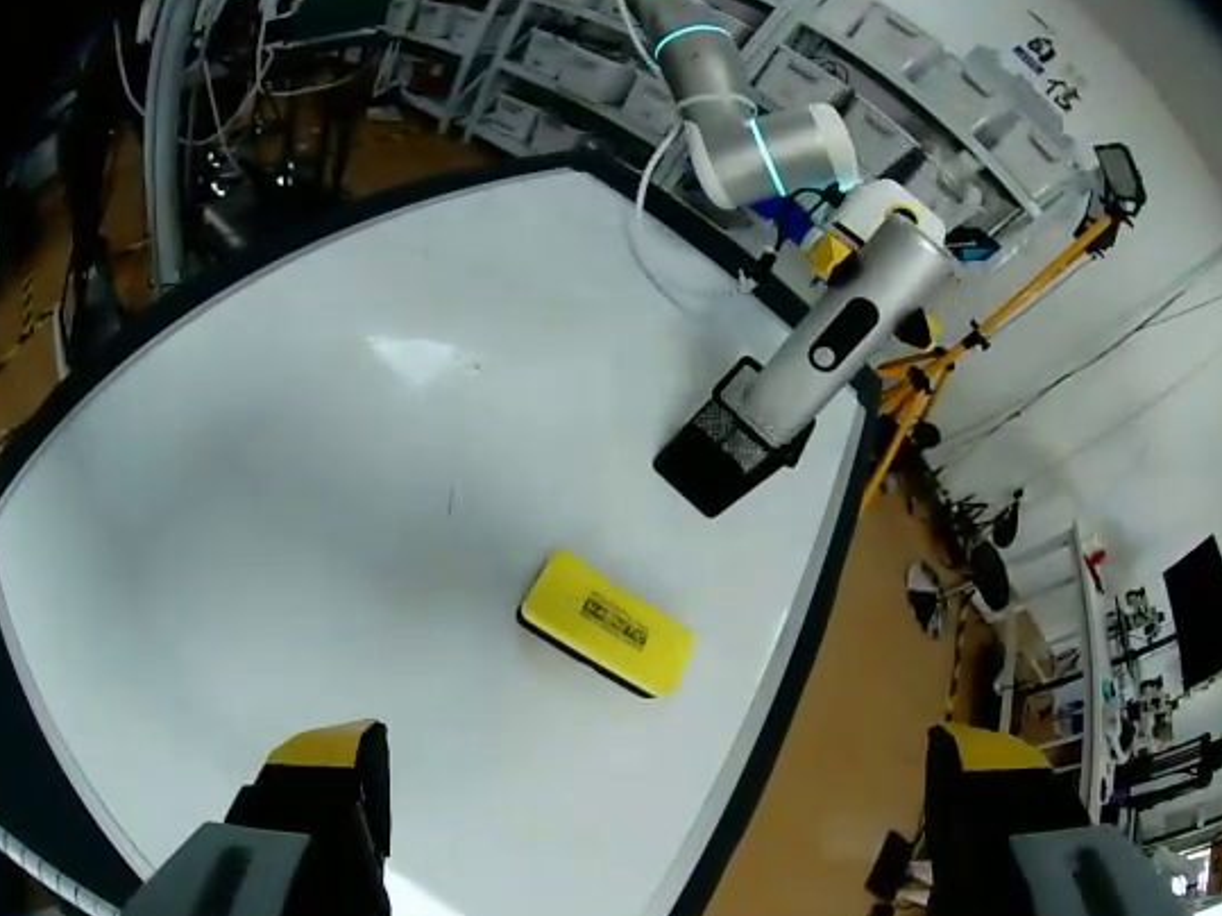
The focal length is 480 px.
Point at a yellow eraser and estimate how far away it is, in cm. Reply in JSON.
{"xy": [579, 611], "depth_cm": 27.8}
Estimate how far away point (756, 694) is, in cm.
34.7
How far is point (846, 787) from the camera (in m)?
1.29
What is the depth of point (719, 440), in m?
0.35
